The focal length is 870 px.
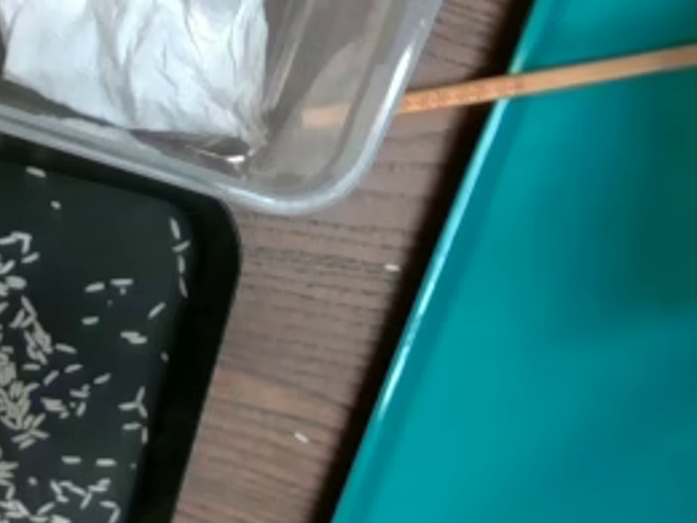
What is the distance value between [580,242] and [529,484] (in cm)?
8.8

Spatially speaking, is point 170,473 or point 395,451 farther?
point 395,451

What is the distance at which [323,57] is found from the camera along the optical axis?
0.300 meters

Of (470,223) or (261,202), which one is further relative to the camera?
(470,223)

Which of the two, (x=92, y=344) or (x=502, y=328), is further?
(x=502, y=328)

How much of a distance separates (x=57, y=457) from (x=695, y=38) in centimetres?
26.3

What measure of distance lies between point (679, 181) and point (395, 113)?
10.4 centimetres

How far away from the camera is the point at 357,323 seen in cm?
31.5

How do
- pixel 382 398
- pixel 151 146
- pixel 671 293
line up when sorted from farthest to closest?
pixel 671 293, pixel 382 398, pixel 151 146

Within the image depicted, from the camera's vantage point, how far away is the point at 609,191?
33.0 cm

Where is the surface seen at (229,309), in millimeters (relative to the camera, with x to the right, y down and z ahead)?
(-41, 17, 299)

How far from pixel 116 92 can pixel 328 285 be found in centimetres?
10.0

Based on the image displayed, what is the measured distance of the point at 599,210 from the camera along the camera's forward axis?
0.330 meters

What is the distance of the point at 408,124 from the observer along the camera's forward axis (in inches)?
12.28

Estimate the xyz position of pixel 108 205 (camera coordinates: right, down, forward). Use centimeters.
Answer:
(-8.1, -1.9, 28.6)

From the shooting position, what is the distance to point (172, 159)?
0.285 m

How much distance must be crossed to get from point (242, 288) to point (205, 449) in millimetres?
59

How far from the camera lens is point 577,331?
13.10 inches

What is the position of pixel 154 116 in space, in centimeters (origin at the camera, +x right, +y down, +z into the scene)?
(-6.2, -4.6, 27.2)

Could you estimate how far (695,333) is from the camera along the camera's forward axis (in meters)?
0.344

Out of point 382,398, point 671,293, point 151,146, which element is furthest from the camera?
point 671,293

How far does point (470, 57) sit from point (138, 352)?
152mm

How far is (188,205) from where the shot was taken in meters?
0.292
